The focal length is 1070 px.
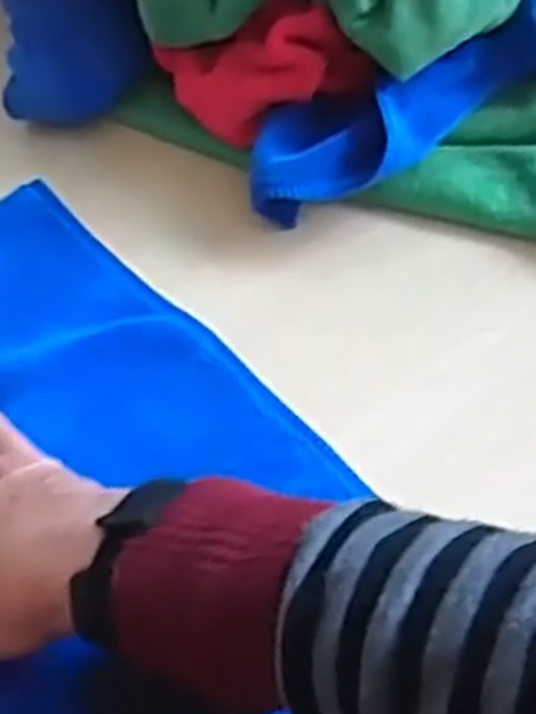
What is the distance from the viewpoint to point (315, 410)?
0.515 metres

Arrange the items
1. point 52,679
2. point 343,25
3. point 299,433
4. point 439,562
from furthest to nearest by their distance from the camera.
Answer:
point 343,25 → point 299,433 → point 52,679 → point 439,562

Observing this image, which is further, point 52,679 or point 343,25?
point 343,25

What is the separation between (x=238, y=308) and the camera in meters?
0.549

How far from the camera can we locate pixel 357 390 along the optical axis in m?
0.521

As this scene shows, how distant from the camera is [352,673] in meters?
0.296

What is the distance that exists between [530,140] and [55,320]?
0.850 feet

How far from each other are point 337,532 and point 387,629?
4.0 centimetres

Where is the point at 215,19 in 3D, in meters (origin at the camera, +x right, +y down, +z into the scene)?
(-0.024, -0.163, 0.553)

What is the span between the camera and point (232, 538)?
33.4cm

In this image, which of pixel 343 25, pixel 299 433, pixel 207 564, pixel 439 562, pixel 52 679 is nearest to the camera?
pixel 439 562

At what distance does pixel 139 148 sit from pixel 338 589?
369 millimetres

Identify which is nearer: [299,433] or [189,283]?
[299,433]

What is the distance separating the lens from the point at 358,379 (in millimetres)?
524

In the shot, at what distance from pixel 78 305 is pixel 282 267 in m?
0.105

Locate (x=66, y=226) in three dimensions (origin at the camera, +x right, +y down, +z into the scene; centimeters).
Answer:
(-10.1, -6.5, 56.5)

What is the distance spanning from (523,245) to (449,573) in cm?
29.5

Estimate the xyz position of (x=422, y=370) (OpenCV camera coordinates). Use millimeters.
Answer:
(76, 7, 525)

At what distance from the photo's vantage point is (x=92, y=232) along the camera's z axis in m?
0.569

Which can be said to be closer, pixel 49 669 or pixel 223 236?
pixel 49 669

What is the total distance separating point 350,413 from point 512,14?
21.6cm

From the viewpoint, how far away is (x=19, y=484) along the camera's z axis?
1.384ft

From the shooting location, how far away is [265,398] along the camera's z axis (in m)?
0.492
